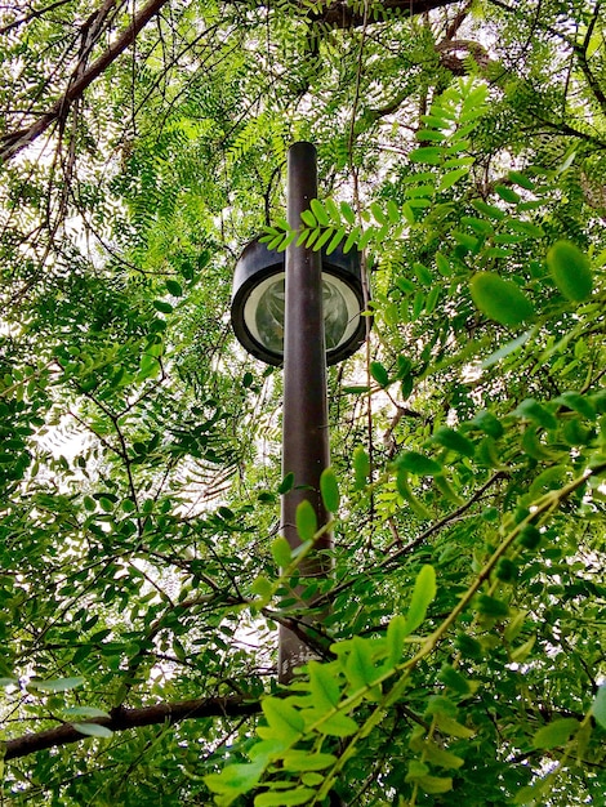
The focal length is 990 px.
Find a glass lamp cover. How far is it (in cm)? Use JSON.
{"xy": [276, 313], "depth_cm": 360.2}
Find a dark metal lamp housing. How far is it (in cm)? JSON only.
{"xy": [271, 303], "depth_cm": 356.3}
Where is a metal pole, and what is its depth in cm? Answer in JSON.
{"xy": [302, 391], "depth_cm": 287.2}
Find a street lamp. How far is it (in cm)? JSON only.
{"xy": [301, 340], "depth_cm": 297.3}
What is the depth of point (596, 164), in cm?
373.3
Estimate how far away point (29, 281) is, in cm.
352.1
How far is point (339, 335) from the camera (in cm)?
356.0
